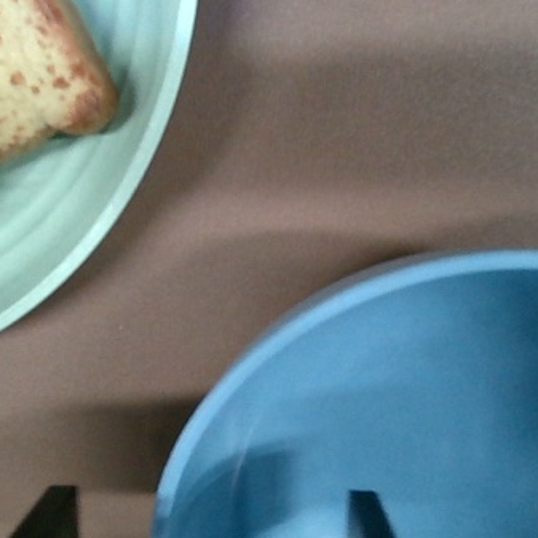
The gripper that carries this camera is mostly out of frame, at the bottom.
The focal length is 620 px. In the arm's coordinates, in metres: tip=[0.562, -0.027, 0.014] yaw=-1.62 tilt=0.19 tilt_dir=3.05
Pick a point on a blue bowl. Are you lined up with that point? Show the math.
Blue bowl: pixel (484, 439)
Going straight down, the gripper lands at: (212, 536)
Offset right in the picture ~ 0.075 m
Offset up in the picture ~ 0.020 m
Picture right, in the arm's axes = (cos(yaw), sin(yaw)) = (cos(-1.62), sin(-1.62)) = (-0.049, -0.999)
Picture up, in the arm's axes = (-sin(yaw), cos(yaw)) = (0.999, -0.049)
Move = offset right * picture right + offset up * picture up = 0.075 * (-0.049, -0.999) + 0.020 * (0.999, -0.049) = (0.016, -0.076) m
Goal = tip + move = (0.562, -0.027) + (0.016, -0.076) = (0.578, -0.103) m
Distance to move = sqrt(0.016**2 + (-0.076)**2) = 0.078 m
Lined up (within 0.02 m)? 0.078 >= 0.02, so no
